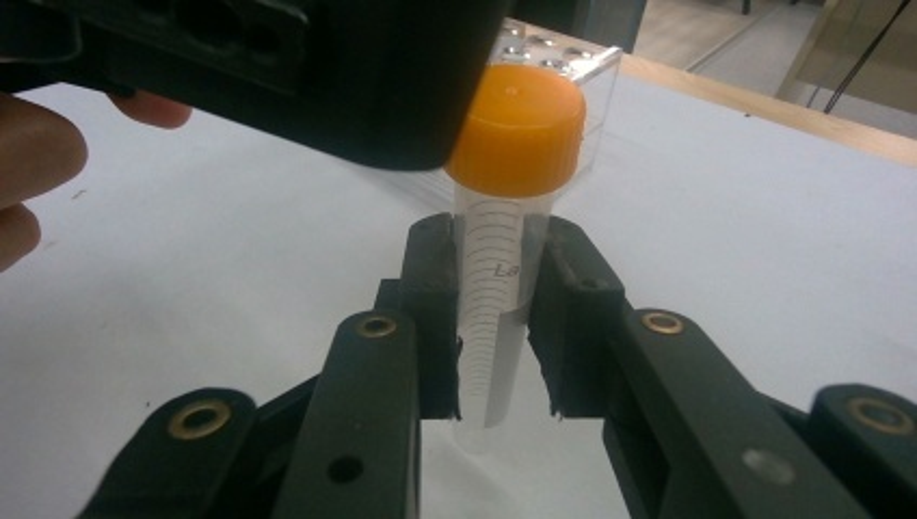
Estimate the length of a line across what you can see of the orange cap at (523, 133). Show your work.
Actual size ≈ 2.1 cm
Edge pixels: (499, 196), (550, 69)
Size in the image = √((550 - 499)² + (196 - 69)²) = 137 px
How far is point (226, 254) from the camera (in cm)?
22.9
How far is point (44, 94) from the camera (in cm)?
33.6
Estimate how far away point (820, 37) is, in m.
1.19
